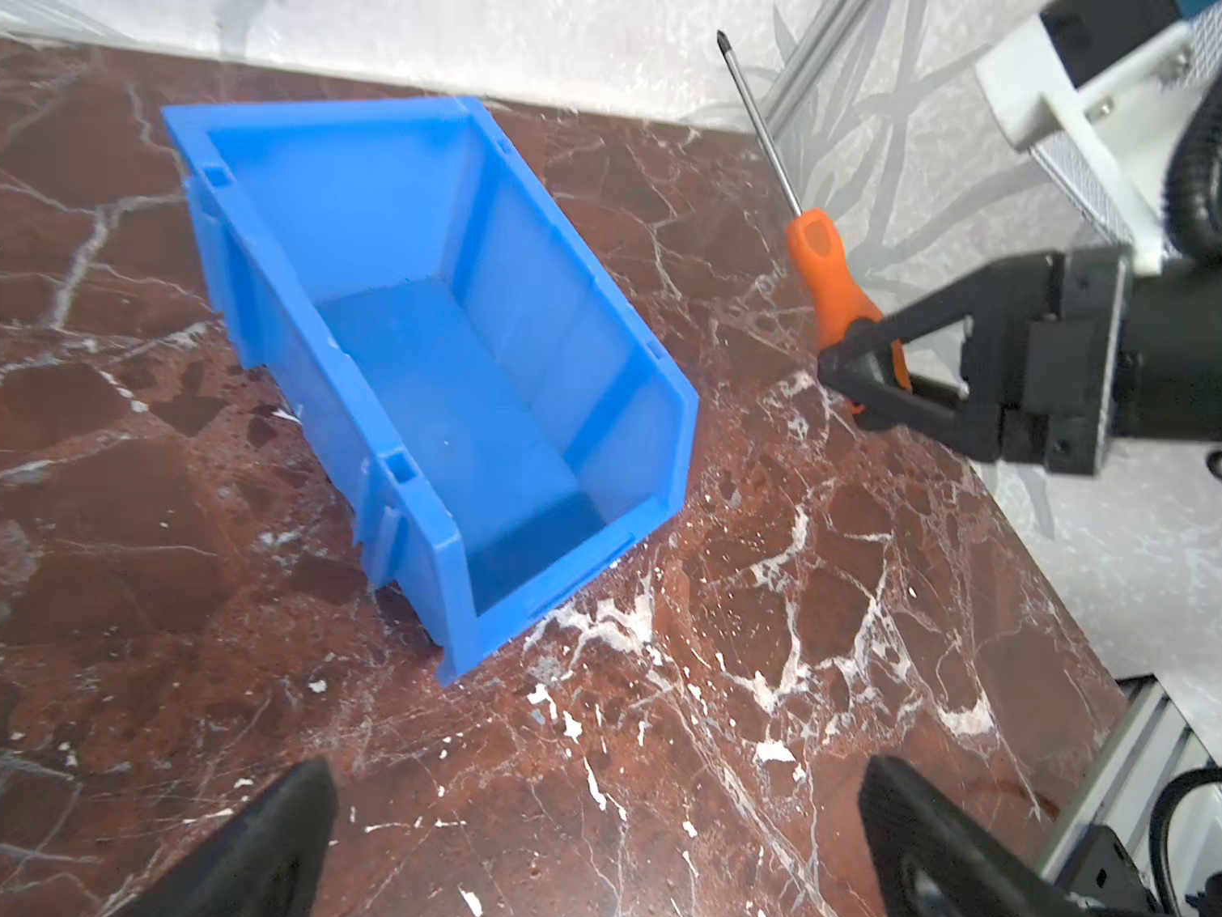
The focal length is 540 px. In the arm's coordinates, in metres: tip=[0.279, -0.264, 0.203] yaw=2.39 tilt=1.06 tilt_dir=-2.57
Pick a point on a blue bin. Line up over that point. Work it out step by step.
Blue bin: pixel (494, 402)
Where the gripper would land: (420, 824)
Gap right in the picture ≈ 0.012 m
Gap up in the picture ≈ 0.223 m
Picture right, in the arm's axes = (cos(yaw), sin(yaw)) = (cos(2.39), sin(2.39)) = (-0.731, 0.683)
Picture up, in the arm's axes = (-sin(yaw), cos(yaw)) = (-0.683, -0.731)
Move = gap right × picture right + gap up × picture up = 0.012 × (-0.731, 0.683) + 0.223 × (-0.683, -0.731) = (-0.161, -0.155) m
Goal = tip + move = (0.279, -0.264) + (-0.161, -0.155) = (0.118, -0.419) m
Length of the move = √((-0.161)² + (-0.155)²) = 0.223 m
Lined up to begin with (within 0.02 m)? 0.223 ≥ 0.02, so no
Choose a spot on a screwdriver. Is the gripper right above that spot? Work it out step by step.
Screwdriver: pixel (845, 305)
Where the gripper would land: (420, 824)
Gap right in the picture ≈ 0.134 m
Gap up in the picture ≈ 0.188 m
Picture right, in the arm's axes = (cos(yaw), sin(yaw)) = (cos(2.39), sin(2.39)) = (-0.731, 0.683)
Picture up, in the arm's axes = (-sin(yaw), cos(yaw)) = (-0.683, -0.731)
Move = gap right × picture right + gap up × picture up = 0.134 × (-0.731, 0.683) + 0.188 × (-0.683, -0.731) = (-0.226, -0.046) m
Goal = tip + move = (0.279, -0.264) + (-0.226, -0.046) = (0.053, -0.310) m
Length of the move = √((-0.226)² + (-0.046)²) = 0.231 m
Lined up (within 0.02 m)? 0.231 ≥ 0.02, so no
